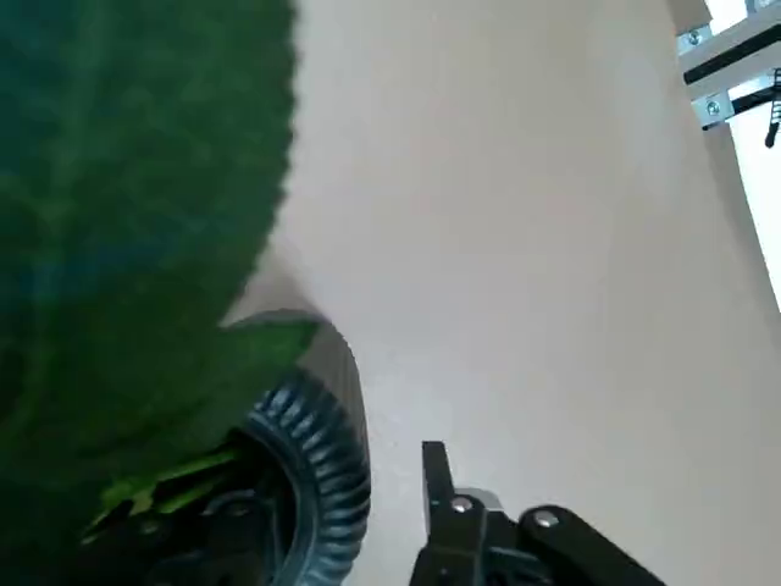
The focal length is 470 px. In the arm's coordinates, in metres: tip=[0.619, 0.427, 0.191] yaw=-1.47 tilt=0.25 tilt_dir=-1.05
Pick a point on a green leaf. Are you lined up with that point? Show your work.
Green leaf: at (134, 219)
Spot straight below the gripper: (366, 460)
Gap right in the picture ≈ -0.104 m
Gap up in the picture ≈ 0.096 m
Picture right, in the arm's axes = (cos(yaw), sin(yaw)) = (cos(-1.47), sin(-1.47)) = (0.101, -0.995)
Picture up, in the arm's axes = (-sin(yaw), cos(yaw)) = (0.995, 0.101)
Move = gap right × picture right + gap up × picture up = -0.104 × (0.101, -0.995) + 0.096 × (0.995, 0.101) = (0.085, 0.113) m
New position = tip + move = (0.619, 0.427) + (0.085, 0.113) = (0.704, 0.540) m
Distance to move = √(0.085² + 0.113²) = 0.141 m
Lined up (within 0.02 m)? 0.141 ≥ 0.02, so no
